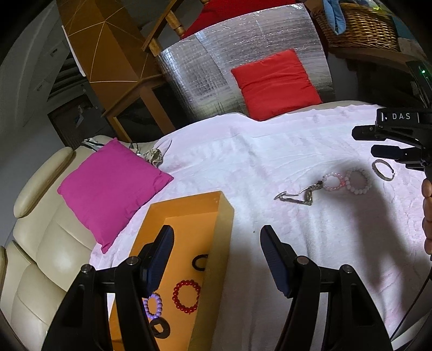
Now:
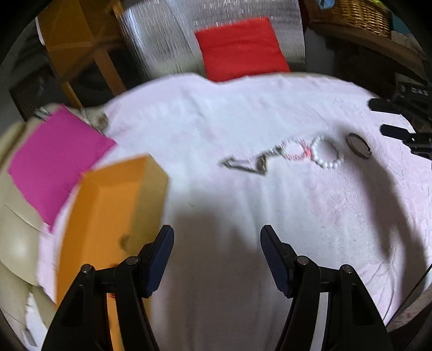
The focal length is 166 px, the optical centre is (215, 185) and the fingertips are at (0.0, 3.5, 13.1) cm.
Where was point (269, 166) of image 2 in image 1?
[314, 197]
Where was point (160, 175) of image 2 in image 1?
[229, 208]
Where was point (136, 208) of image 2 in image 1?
[212, 236]
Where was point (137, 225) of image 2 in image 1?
[213, 250]
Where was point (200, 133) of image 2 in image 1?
[254, 171]
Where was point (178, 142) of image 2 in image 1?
[237, 179]
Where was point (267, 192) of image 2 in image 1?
[314, 218]
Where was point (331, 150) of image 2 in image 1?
[361, 178]
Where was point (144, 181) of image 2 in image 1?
[218, 213]
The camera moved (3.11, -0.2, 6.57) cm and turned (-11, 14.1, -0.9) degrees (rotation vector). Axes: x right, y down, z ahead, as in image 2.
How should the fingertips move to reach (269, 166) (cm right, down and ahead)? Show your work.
In image 1: (314, 197)
Lens distortion: too large to triangulate
Depth ≈ 23.8 cm
Right of the camera ≈ 8.0 cm
Down from the camera ≈ -2.8 cm
Offset = (right, down, depth) − fingertips = (8.0, -2.8, 23.8) − (0.0, 3.5, 13.1) = (8.0, -6.3, 10.7) cm
Would the fingertips close on that exact spot? no
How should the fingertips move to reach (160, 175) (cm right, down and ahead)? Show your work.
In image 1: (229, 208)
Lens distortion: too large to triangulate
Depth ≈ 23.9 cm
Right of the camera ≈ -8.3 cm
Down from the camera ≈ -1.5 cm
Offset = (right, down, depth) − fingertips = (-8.3, -1.5, 23.9) − (0.0, 3.5, 13.1) = (-8.3, -5.0, 10.8) cm
Would the fingertips close on that exact spot? no
